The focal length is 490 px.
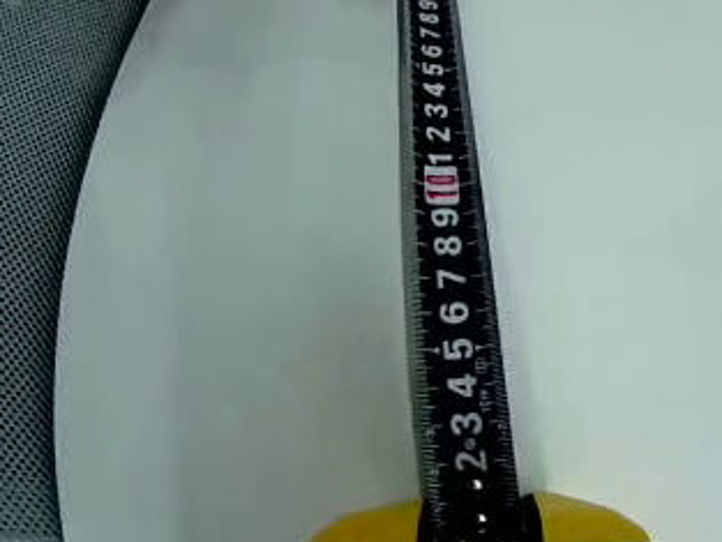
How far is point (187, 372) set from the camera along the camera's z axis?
0.16 meters

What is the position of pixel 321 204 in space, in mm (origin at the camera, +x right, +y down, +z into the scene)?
(-14, -23, 168)

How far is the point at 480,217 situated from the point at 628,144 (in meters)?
0.06

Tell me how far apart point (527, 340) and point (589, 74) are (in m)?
0.10

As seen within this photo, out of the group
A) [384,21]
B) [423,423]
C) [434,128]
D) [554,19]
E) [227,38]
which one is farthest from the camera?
[227,38]

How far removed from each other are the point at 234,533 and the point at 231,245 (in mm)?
99

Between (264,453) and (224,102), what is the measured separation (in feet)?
0.47

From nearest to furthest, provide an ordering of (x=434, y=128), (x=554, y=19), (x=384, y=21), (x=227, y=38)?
(x=434, y=128) < (x=554, y=19) < (x=384, y=21) < (x=227, y=38)

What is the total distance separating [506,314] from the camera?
0.14 meters

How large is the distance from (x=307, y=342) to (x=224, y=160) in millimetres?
85

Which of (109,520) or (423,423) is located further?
(109,520)

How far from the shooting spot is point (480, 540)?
10.4cm

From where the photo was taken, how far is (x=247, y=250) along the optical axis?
17.1 cm

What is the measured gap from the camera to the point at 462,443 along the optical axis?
0.11 meters

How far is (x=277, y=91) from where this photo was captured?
194 mm

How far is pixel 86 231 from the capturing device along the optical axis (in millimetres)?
205

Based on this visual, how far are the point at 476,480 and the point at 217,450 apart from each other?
88 mm

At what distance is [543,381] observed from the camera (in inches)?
5.03

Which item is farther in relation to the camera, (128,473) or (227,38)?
(227,38)

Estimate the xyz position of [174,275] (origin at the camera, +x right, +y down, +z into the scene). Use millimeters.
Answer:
(-73, 2, 179)

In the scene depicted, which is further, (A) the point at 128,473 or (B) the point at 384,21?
(B) the point at 384,21

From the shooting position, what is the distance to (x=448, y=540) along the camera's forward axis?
0.10 metres

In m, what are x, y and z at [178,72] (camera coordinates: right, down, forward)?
(-0.097, -0.097, 0.222)
